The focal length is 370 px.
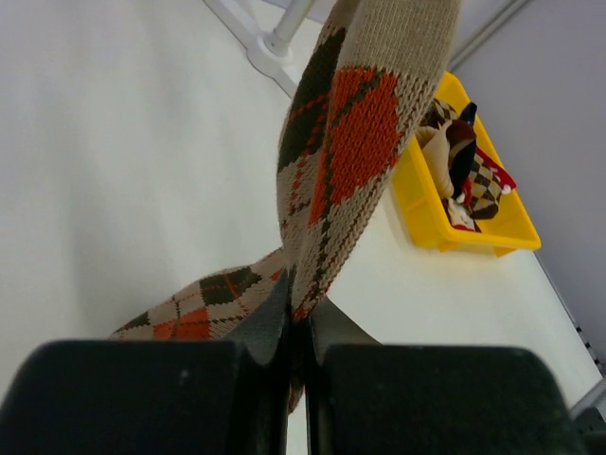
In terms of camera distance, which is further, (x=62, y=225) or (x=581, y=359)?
(x=581, y=359)

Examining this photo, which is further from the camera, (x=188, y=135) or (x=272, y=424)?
(x=188, y=135)

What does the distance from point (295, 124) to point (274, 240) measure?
0.264 metres

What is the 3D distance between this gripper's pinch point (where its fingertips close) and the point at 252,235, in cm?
21.4

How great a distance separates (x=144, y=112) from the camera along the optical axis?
1.168 ft

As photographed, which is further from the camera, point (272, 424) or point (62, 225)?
point (62, 225)

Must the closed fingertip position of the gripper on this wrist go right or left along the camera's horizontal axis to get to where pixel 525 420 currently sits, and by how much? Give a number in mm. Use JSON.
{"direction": "right", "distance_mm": 21}

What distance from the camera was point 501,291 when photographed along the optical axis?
56.3 cm

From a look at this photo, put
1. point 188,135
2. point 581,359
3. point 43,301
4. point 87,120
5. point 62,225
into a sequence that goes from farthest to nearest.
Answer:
point 581,359
point 188,135
point 87,120
point 62,225
point 43,301

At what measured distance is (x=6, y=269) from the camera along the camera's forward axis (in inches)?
9.39

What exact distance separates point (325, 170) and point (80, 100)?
0.326m

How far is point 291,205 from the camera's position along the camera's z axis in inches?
4.56

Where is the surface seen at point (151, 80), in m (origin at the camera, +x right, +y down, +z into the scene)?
(-0.157, -0.154, 0.379)

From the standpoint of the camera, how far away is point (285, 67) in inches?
19.19

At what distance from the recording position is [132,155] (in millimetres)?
327

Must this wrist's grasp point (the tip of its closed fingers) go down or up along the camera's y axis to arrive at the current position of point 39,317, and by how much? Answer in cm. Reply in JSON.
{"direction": "down", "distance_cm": 3.8}

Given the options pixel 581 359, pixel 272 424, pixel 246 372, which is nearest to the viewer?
pixel 246 372

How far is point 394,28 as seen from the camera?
0.078 m

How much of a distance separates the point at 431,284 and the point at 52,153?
1.399ft

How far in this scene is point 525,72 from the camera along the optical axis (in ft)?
2.584

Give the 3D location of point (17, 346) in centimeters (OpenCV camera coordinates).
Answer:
(-17.4, 7.1, 22.4)

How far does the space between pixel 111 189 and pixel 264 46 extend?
0.285 meters

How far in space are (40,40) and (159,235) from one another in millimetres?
212

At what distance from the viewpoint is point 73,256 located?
0.865ft

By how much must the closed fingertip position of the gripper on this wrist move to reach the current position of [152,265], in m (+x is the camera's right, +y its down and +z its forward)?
(-0.115, 0.010, 0.142)

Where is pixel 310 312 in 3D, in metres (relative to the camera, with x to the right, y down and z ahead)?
(0.002, 0.021, 0.095)

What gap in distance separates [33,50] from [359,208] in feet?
1.229
